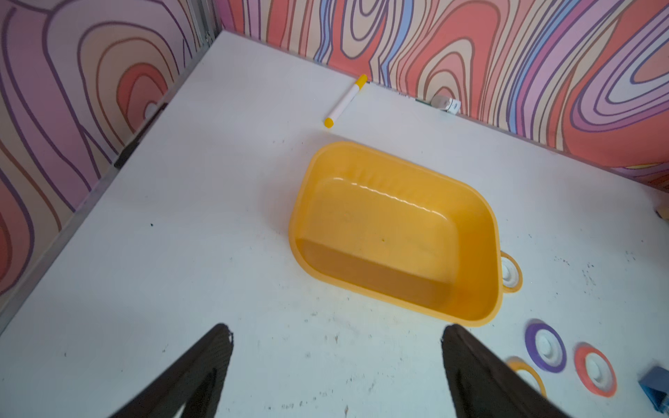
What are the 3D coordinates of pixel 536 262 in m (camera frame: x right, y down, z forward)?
(0.313, 0.083, 0.362)

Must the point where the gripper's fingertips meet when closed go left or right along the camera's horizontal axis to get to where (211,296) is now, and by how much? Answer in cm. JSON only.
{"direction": "left", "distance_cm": 13.5}

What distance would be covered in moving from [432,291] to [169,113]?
0.432 meters

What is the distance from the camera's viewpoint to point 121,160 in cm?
33.0

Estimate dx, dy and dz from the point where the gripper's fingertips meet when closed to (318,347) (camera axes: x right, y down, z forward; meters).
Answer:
(-0.018, 0.095, 0.161)

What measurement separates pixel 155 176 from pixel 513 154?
595mm

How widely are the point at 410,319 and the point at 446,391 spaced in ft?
0.255

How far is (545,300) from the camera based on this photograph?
1.113ft

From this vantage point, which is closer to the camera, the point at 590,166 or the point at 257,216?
the point at 257,216

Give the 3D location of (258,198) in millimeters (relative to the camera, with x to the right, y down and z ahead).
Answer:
(-102, -9, 311)

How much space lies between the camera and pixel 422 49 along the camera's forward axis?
16.42 inches

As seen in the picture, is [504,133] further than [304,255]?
Yes

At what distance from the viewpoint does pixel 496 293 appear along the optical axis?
0.854 ft

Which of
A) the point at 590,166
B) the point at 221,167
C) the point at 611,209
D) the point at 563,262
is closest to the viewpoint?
the point at 221,167

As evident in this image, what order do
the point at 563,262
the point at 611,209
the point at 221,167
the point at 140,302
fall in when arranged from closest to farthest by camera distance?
the point at 140,302 < the point at 221,167 < the point at 563,262 < the point at 611,209

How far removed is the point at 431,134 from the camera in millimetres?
429

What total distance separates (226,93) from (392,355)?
41.6cm

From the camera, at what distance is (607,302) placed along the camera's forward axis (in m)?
0.359

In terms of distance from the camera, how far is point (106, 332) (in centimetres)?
22.5

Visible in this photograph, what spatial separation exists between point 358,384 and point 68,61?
452mm

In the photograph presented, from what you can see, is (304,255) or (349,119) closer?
(304,255)

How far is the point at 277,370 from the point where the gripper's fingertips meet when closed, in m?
0.190

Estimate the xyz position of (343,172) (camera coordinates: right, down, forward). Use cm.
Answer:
(1.2, -4.5, 34.0)

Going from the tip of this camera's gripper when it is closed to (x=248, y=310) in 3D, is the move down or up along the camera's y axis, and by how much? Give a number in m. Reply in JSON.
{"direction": "down", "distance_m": 0.057}

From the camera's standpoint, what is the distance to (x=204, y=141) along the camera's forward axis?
0.327 m

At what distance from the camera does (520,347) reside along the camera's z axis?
0.994 feet
